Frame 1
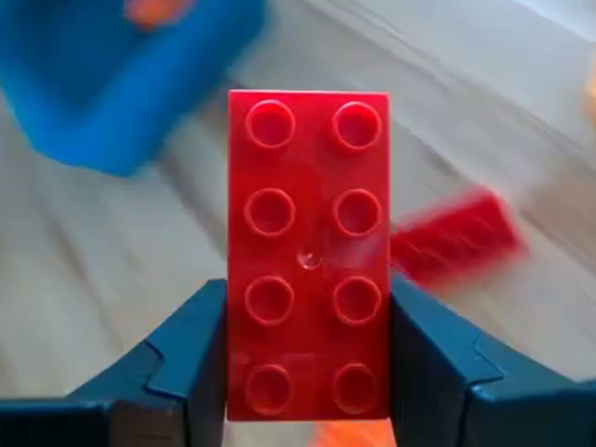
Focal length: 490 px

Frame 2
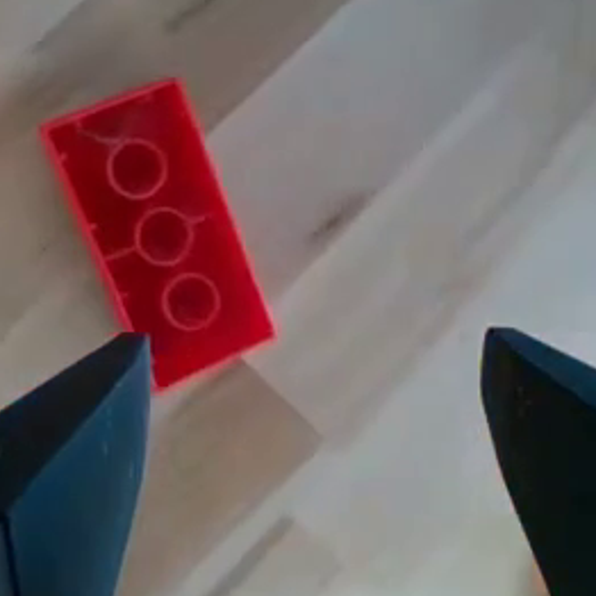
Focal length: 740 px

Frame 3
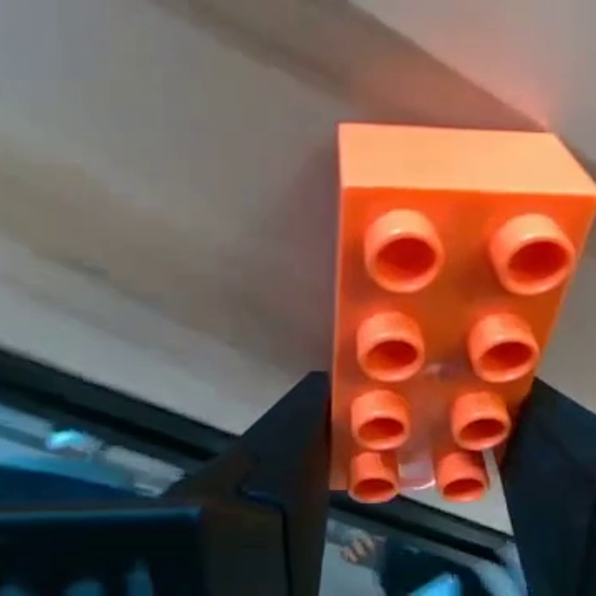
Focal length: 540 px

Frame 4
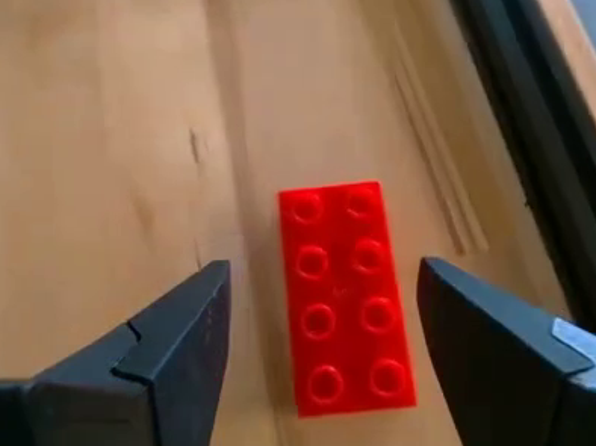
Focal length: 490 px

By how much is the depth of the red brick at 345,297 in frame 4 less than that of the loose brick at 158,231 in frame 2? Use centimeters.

3.0cm

